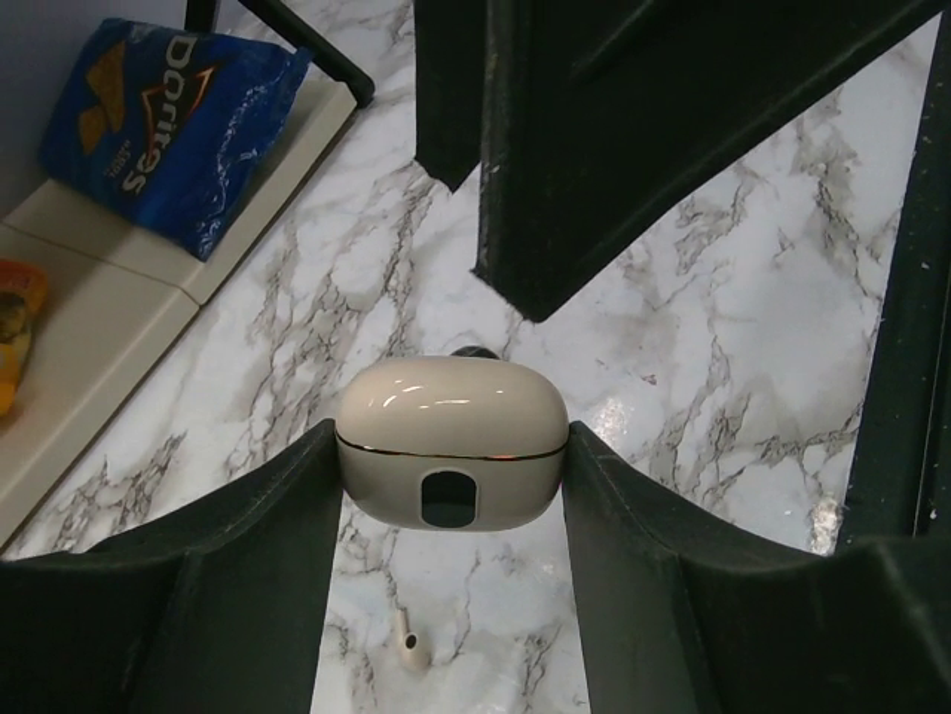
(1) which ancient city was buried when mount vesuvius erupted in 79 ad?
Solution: pompeii (herculaneum was buried too)
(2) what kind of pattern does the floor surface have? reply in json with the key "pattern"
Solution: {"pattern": "white marble look with grey-brown veins"}
(3) Give your best guess for how wide the glossy cream oval charging case at (450, 409) is. (in millimetres) Answer in JSON.
Solution: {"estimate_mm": 51}
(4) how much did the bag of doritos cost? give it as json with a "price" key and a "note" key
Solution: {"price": null, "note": "can't tell the price from the photo"}
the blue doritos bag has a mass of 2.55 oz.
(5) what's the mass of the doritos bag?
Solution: 2.55 oz
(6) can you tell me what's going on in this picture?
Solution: a dark gripper is holding a glossy cream earbud case above a marble-patterned surface, with a single earbud lying below and a blue doritos bag on a ledge at the upper left.
